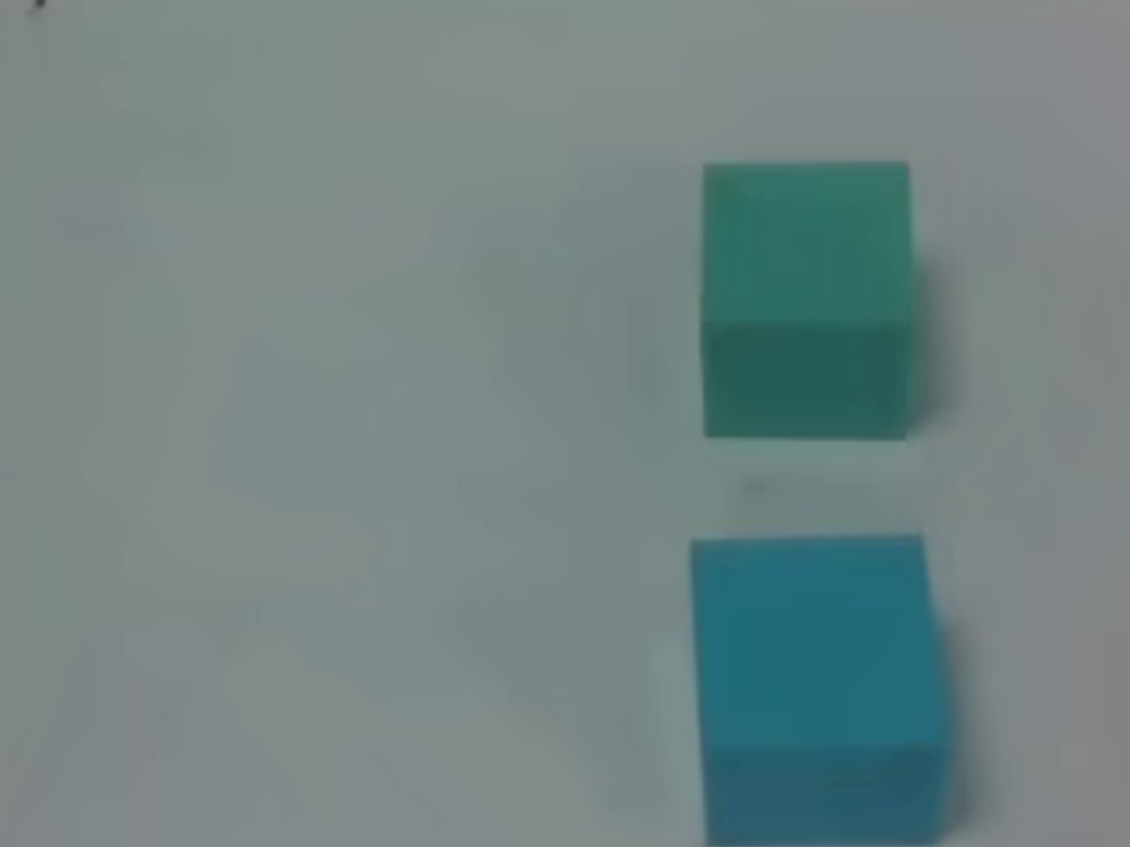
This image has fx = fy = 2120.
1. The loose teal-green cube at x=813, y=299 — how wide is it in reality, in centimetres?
A grasp on the loose teal-green cube at x=813, y=299 requires a jaw opening of about 4cm.
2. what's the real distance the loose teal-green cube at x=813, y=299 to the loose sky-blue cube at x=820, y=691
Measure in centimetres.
Straight-line distance, the loose teal-green cube at x=813, y=299 to the loose sky-blue cube at x=820, y=691: 8cm.
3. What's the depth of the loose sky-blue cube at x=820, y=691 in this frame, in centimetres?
The distance between the lens and the loose sky-blue cube at x=820, y=691 is 35cm.
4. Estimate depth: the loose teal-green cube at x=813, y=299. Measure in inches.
The range from the camera to the loose teal-green cube at x=813, y=299 is 16in.
